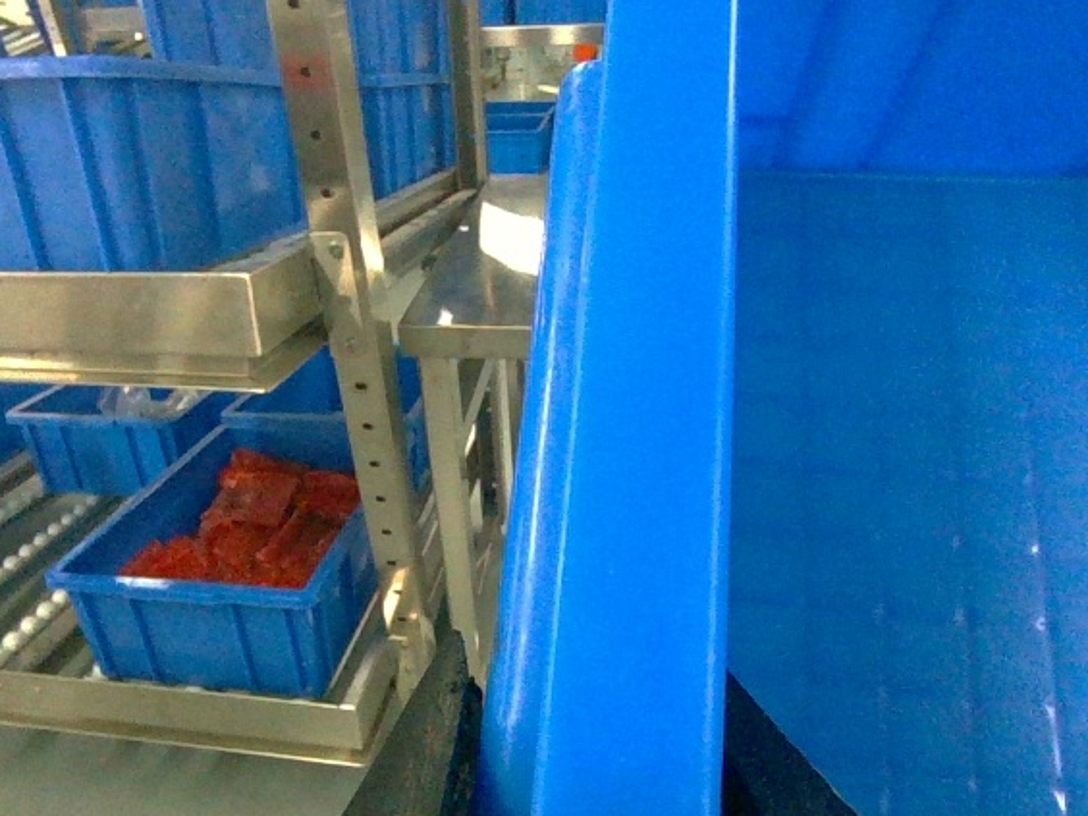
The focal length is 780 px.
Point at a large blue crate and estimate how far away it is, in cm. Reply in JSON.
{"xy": [95, 163], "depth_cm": 63.5}
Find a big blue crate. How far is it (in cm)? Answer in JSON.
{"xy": [276, 641], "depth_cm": 97.6}
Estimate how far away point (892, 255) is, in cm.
26.0
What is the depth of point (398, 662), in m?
1.068
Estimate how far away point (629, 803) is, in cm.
6.3
